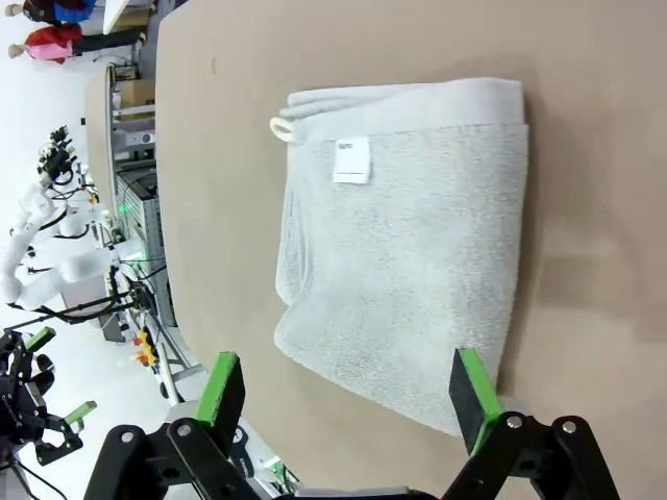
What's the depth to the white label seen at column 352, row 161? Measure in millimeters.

210 millimeters

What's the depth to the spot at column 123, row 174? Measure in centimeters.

173.2 centimeters

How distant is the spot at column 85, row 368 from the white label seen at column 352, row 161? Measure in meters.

3.724 meters

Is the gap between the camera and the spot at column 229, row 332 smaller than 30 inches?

yes

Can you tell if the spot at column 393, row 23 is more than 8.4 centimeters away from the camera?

yes

